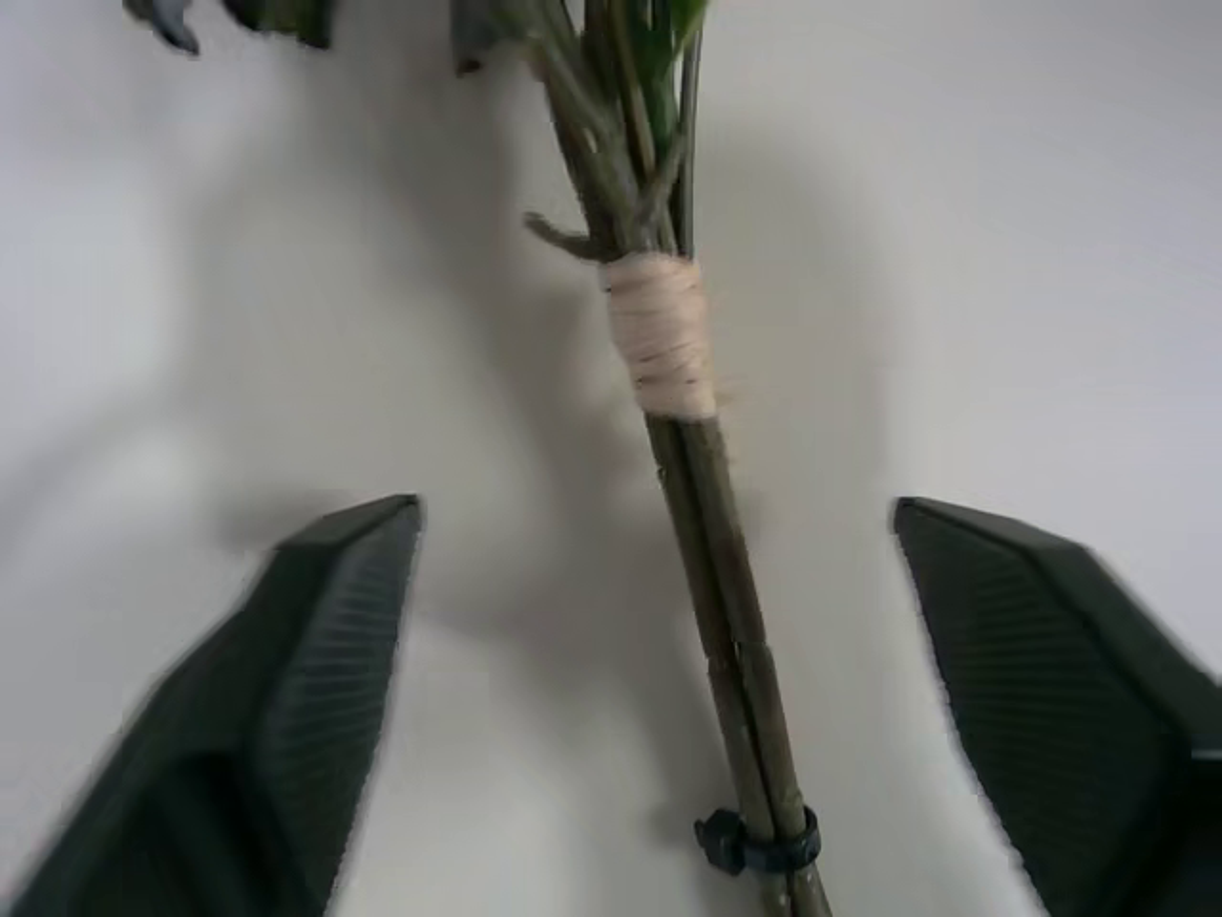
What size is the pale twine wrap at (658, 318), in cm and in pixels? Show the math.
True span ≈ 2.3 cm
Edge pixels: (645, 252), (678, 419)
Span in the image = √((678 - 645)² + (419 - 252)²) = 170 px
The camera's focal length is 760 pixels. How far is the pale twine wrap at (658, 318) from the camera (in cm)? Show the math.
Depth = focal length · true span / span in the image = 760 · 2.3 / 170 = 10.3 cm
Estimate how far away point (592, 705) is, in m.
0.12
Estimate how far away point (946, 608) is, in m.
0.09
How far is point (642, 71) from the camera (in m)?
0.10
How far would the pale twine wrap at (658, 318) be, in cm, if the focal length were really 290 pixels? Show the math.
Depth = focal length · true span / span in the image = 290 · 2.3 / 170 = 3.9 cm
